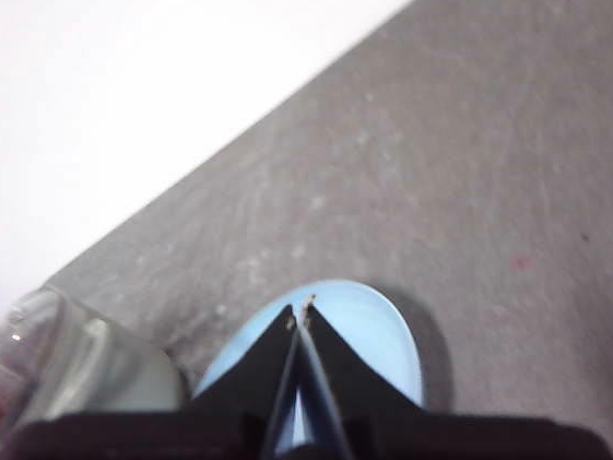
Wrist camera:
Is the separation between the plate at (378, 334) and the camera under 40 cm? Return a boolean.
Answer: true
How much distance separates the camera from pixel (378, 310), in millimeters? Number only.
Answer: 327
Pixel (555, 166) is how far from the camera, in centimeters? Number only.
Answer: 32.7
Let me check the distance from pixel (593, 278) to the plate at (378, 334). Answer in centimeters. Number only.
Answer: 12.9
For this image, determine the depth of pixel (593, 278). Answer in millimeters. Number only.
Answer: 263
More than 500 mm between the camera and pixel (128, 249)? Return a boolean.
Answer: true
